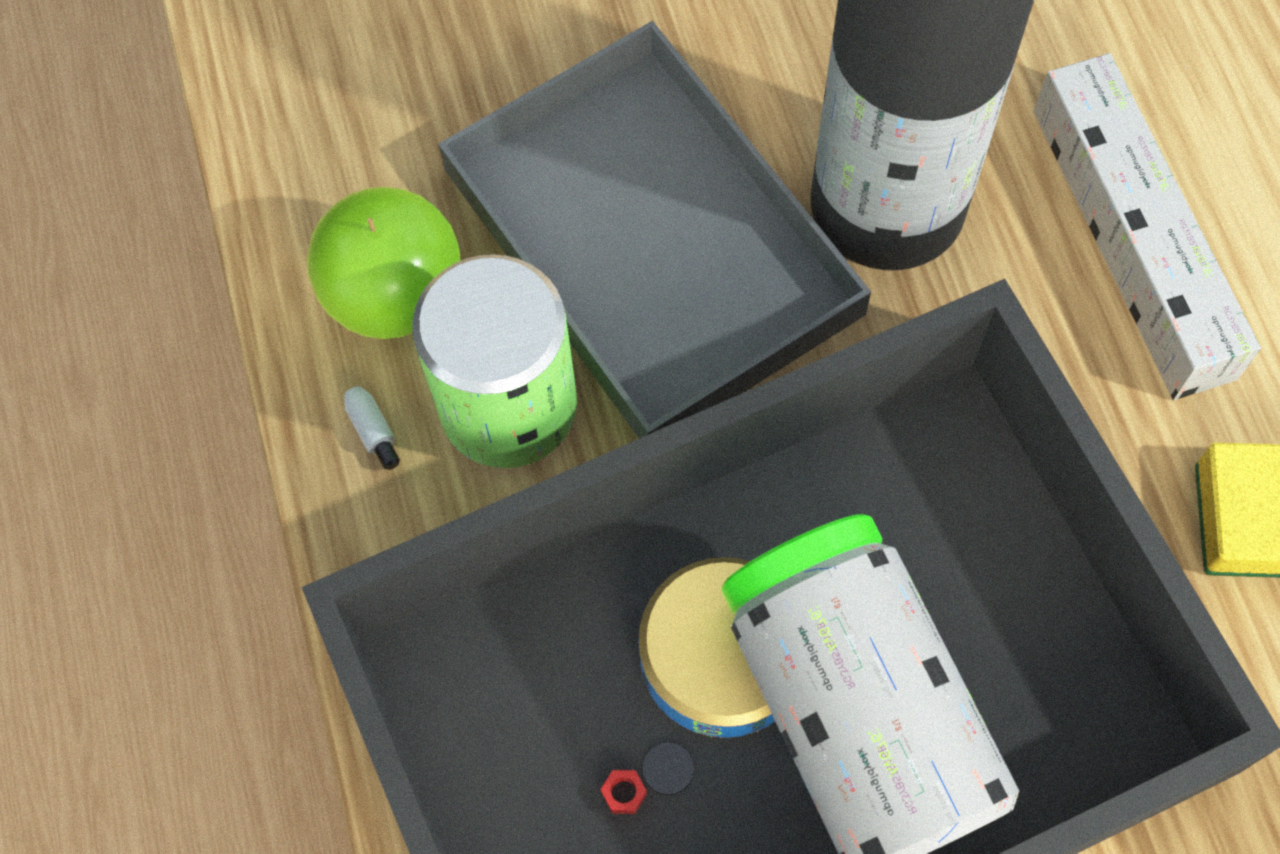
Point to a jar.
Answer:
(866, 693)

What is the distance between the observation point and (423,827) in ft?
2.580

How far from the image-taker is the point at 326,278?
0.906 meters

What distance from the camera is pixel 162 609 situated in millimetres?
1603

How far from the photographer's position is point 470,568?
875mm

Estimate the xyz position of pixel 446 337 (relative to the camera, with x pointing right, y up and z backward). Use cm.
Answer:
(-9.3, 4.3, -83.8)

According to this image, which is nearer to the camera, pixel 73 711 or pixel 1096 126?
pixel 1096 126

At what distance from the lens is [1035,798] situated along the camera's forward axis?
2.811 feet

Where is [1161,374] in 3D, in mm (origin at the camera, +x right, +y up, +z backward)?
(280, 28, -940)

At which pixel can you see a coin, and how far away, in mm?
[668, 768], 864 mm

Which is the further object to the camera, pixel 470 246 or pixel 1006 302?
pixel 470 246

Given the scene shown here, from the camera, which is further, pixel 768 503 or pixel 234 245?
pixel 234 245

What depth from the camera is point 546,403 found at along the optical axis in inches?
34.24

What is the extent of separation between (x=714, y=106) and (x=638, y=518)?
0.239 meters

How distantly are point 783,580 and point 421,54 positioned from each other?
0.423 meters

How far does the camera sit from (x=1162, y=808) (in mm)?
822

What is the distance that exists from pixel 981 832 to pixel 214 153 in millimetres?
564

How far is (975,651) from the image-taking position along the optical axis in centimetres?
88.5

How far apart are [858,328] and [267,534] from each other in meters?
0.831
